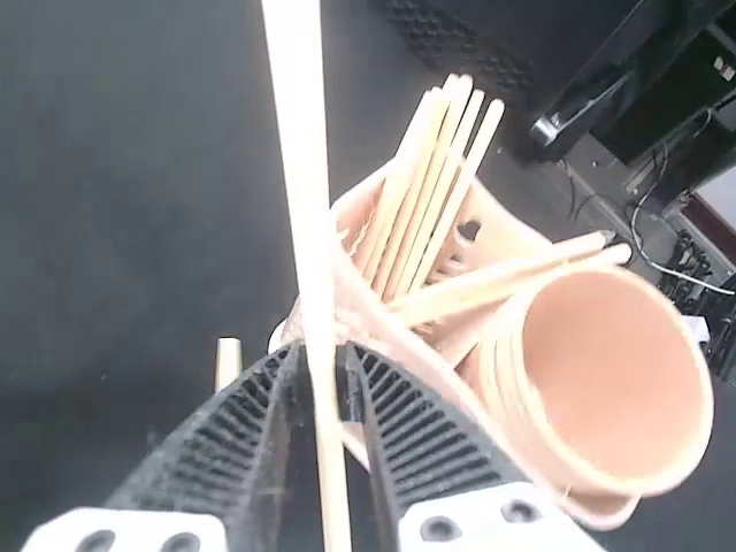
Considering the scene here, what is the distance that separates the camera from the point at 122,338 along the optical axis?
0.292 metres

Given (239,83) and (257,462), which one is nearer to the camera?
(257,462)

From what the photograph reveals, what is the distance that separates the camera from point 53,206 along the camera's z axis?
30.5 centimetres

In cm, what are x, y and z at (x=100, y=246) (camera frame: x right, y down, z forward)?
(-15.2, -1.3, 30.6)

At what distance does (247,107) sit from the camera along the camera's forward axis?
0.373 meters

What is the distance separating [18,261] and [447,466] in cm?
28.7

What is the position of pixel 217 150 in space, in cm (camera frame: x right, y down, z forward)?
(-9.7, -8.0, 35.3)

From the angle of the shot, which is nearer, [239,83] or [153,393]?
[153,393]

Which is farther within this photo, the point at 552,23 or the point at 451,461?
the point at 552,23

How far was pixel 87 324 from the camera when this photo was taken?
289mm

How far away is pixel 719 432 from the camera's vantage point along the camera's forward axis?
41.9 centimetres

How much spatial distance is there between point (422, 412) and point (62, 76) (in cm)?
34.2

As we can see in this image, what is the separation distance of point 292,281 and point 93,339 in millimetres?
118

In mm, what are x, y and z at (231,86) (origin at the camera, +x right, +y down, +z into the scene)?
(-93, -130, 374)

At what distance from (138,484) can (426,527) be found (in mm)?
45

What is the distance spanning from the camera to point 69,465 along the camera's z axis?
264 millimetres

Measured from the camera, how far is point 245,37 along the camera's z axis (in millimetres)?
393

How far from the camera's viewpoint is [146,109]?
346mm

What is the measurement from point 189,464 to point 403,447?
0.036 metres

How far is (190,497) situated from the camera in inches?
3.20

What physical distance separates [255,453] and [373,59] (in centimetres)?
39.7

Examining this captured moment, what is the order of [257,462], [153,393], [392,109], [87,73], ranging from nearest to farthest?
1. [257,462]
2. [153,393]
3. [87,73]
4. [392,109]

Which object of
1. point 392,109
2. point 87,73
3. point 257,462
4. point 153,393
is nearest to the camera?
point 257,462
